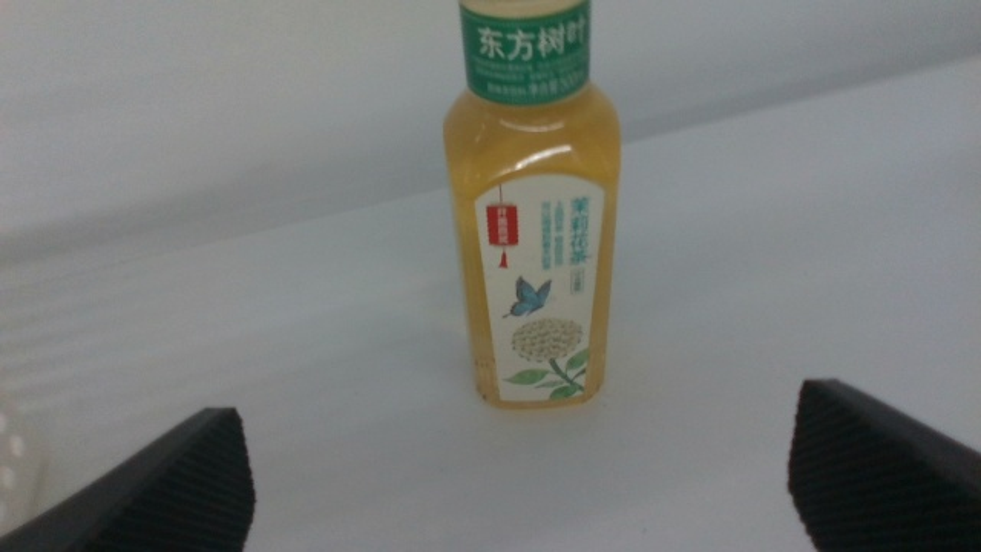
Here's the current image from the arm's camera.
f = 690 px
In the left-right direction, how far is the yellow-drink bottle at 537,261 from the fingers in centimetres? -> 1.3 centimeters to the right
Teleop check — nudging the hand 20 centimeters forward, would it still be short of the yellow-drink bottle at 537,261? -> no
